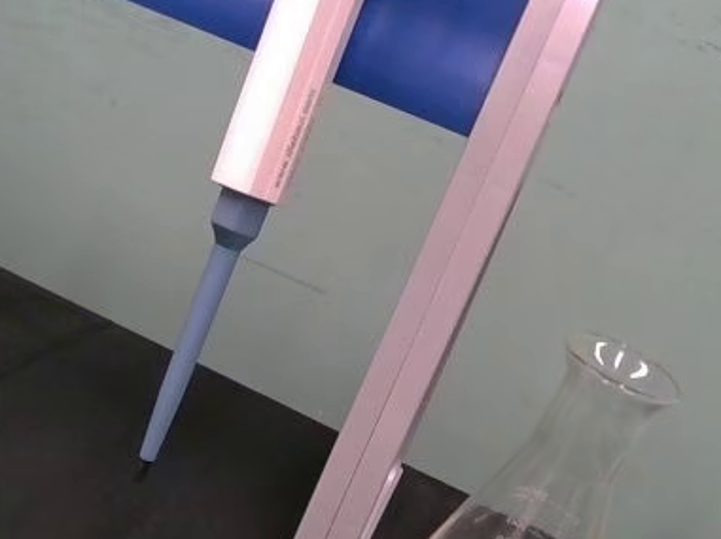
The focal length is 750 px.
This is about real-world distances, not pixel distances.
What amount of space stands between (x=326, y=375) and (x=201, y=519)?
402 millimetres

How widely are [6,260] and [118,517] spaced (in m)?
0.60

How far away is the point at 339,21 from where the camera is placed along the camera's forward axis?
241mm

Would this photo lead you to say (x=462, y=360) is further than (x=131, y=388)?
Yes

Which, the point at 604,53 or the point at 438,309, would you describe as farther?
the point at 604,53

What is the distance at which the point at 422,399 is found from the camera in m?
0.26

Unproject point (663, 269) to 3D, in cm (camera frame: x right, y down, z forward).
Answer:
(24.1, 0.1, 60.0)

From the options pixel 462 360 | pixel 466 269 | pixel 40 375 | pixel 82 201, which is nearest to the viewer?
pixel 466 269

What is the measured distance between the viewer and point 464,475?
0.70 metres

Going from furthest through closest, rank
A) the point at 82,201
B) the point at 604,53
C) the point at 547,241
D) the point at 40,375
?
the point at 82,201
the point at 547,241
the point at 604,53
the point at 40,375

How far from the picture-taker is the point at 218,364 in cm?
77.2

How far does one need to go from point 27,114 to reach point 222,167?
0.62 m

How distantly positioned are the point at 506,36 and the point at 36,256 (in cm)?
69.7

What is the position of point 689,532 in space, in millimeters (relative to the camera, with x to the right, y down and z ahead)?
(291, 232, 639)

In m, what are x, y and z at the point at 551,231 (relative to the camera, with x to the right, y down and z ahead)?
(0.157, -0.030, 0.622)

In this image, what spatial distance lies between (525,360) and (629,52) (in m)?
0.26

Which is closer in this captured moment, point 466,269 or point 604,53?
point 466,269

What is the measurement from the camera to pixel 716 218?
58.1cm

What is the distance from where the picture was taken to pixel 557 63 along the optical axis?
243 millimetres

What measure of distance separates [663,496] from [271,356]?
0.39 m

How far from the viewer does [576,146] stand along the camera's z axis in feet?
1.97

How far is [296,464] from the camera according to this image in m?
0.40

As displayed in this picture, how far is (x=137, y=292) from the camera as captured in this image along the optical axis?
0.79m
